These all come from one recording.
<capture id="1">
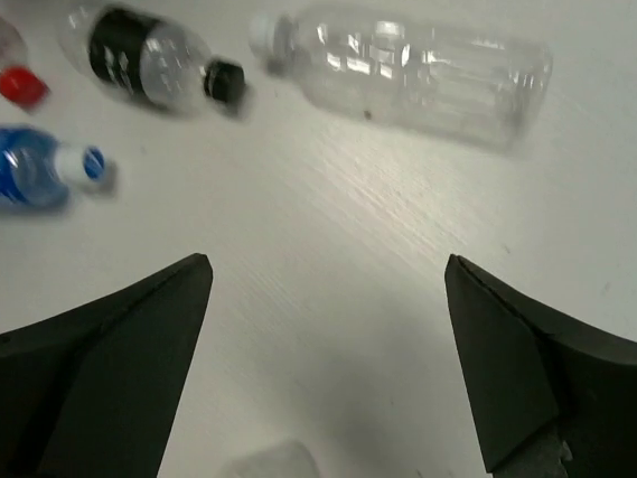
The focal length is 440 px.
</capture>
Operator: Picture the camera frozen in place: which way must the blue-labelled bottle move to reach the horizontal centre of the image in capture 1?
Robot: right
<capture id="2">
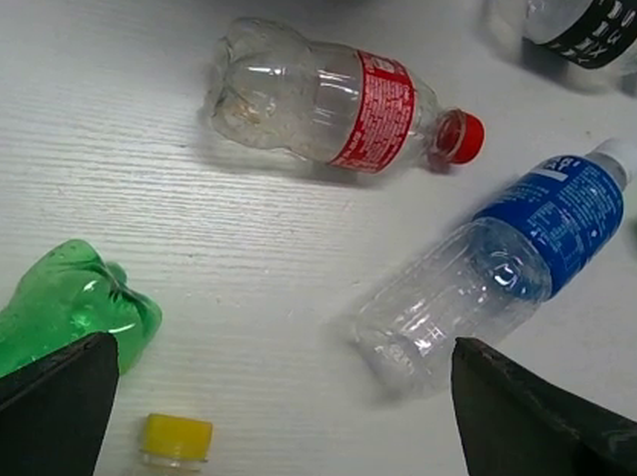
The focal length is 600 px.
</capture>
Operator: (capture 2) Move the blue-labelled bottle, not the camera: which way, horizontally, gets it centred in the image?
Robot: left
